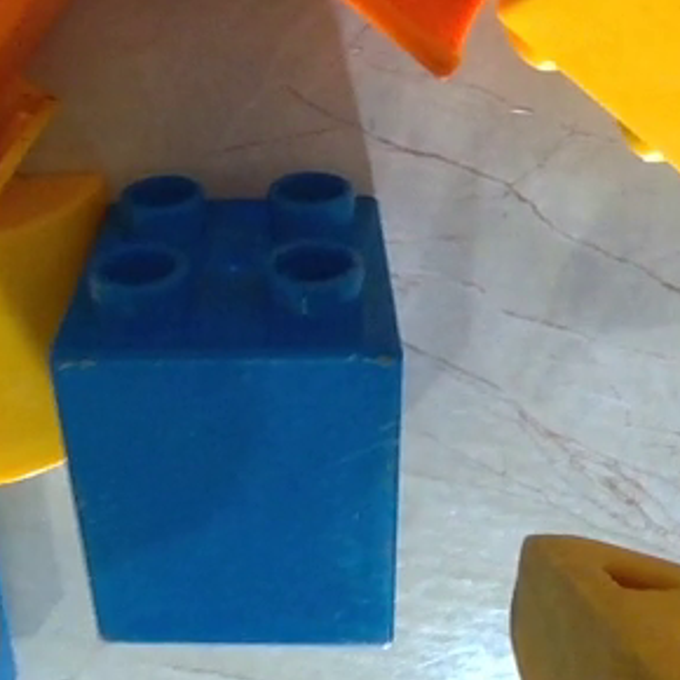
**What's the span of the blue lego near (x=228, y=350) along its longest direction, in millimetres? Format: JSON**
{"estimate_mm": 48}

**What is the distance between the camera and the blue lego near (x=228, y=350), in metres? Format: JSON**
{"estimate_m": 0.082}

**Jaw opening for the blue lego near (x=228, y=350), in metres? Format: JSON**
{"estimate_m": 0.031}

